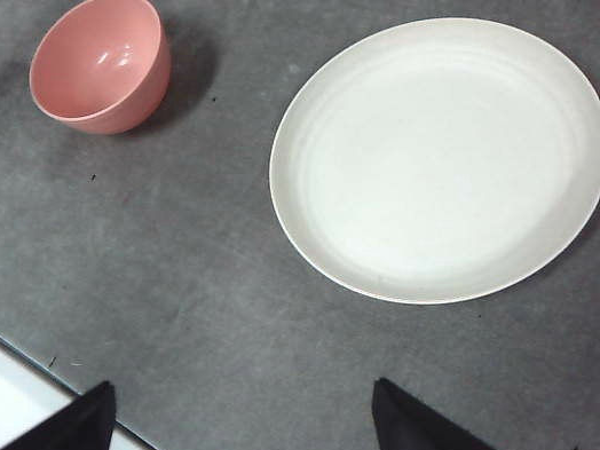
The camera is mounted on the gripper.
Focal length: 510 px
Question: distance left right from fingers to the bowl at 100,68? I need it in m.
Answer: left: 0.134 meters

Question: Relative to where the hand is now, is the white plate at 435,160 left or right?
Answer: right

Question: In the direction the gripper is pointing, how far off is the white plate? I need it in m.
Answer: 0.251 meters

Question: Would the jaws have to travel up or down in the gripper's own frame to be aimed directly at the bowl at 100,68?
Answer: up

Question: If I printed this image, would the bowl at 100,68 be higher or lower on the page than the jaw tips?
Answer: higher

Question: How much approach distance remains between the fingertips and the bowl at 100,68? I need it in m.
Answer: 0.422 meters

